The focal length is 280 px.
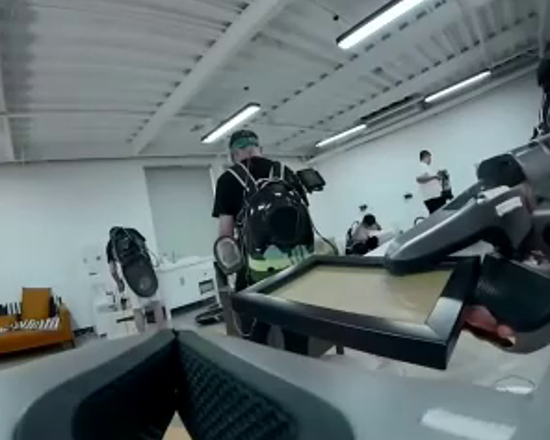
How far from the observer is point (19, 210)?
2688 mm

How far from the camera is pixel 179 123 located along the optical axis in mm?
3636

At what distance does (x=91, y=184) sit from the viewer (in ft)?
11.539

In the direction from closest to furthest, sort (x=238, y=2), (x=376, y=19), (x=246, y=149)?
(x=246, y=149) < (x=238, y=2) < (x=376, y=19)

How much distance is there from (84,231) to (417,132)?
6.465m

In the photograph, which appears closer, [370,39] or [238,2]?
[238,2]

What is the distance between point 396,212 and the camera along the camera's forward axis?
6460 millimetres

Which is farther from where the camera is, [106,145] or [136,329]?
[106,145]

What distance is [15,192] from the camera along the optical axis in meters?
2.672

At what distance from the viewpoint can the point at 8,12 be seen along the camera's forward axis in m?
0.957

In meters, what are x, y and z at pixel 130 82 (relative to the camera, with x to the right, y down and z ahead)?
(-1.368, -1.413, 2.358)

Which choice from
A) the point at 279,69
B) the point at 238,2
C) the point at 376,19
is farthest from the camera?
the point at 279,69

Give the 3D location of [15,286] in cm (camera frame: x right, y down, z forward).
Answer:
(-322.8, 97.5, 254.4)

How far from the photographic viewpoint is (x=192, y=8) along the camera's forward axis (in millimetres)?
1722

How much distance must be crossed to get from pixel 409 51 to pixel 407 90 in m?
1.491

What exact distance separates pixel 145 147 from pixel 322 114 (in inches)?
123.93

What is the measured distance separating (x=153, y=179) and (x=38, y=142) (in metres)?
1.970

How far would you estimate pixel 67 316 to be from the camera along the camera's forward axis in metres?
2.712

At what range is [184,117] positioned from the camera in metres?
3.509

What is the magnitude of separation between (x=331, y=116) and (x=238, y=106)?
215.1 cm

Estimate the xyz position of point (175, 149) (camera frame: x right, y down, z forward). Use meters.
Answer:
(-1.671, -1.240, 4.550)

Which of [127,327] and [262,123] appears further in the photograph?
[262,123]

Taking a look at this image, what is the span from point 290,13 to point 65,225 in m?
3.769
